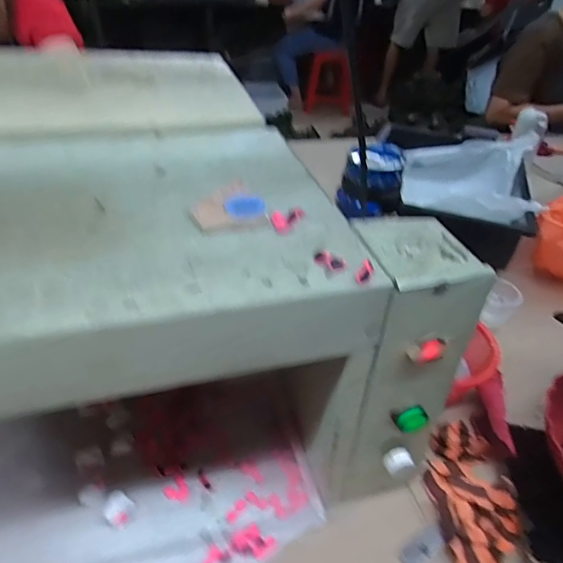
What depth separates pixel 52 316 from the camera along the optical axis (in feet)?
0.90

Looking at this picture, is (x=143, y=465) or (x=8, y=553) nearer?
(x=8, y=553)

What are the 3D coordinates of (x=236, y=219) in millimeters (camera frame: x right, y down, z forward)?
(-34, -47, 353)

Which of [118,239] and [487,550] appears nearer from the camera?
[118,239]

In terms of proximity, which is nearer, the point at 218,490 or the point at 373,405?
the point at 373,405

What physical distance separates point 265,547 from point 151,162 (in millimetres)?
381

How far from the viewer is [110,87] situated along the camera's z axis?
23.12 inches

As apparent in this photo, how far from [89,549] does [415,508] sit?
31.9 centimetres

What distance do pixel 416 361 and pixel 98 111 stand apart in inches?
17.24

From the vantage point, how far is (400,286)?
1.053ft

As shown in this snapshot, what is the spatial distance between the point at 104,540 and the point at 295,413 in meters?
0.22

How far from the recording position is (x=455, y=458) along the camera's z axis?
0.53 meters

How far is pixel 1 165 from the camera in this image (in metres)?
0.41

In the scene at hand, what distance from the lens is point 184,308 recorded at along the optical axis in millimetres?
288

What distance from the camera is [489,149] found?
1035 millimetres

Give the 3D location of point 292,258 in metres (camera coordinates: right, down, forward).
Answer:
(0.008, -0.016, 0.329)

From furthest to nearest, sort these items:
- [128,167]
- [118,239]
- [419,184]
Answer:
[419,184]
[128,167]
[118,239]

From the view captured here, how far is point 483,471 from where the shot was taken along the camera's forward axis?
511 millimetres

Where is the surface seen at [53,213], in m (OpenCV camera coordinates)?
(-0.173, -0.052, 0.356)

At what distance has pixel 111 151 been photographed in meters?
0.46

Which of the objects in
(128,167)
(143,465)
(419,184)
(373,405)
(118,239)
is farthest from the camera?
(419,184)

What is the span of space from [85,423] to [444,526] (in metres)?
0.38

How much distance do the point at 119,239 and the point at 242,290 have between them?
10.2 centimetres
